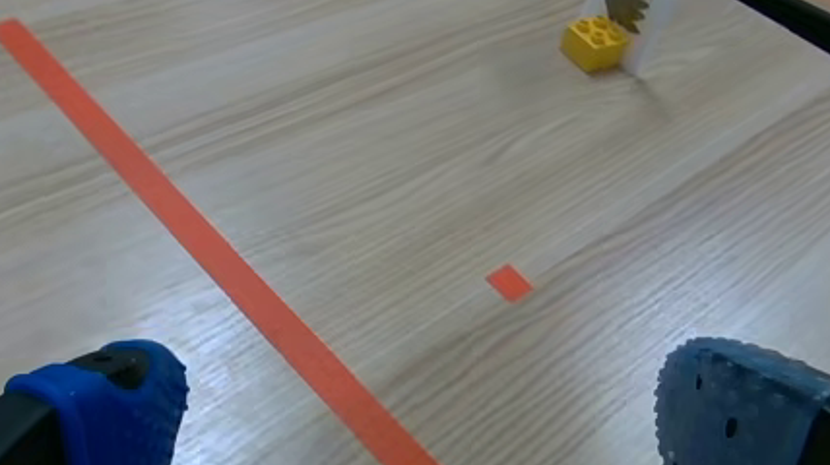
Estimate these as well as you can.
Tell me the width of the yellow brick in the real world. (in inches) Just the number.
Answer:
1.7
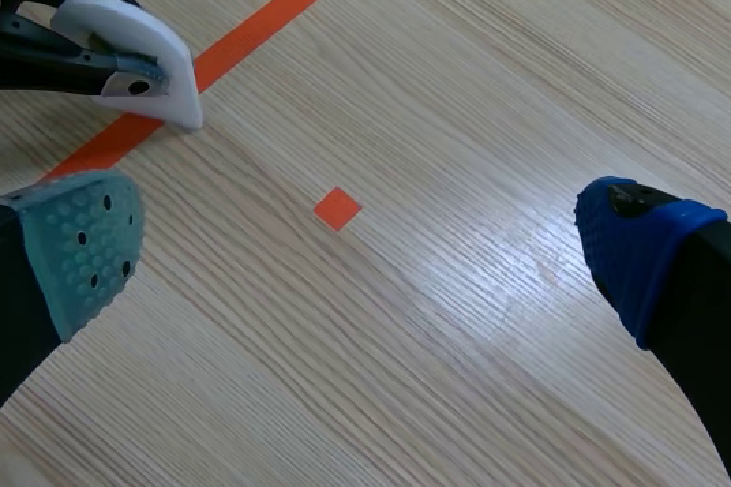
Tell me the width of the small orange square in the real world. (in inches) Just the number.
Answer:
0.8
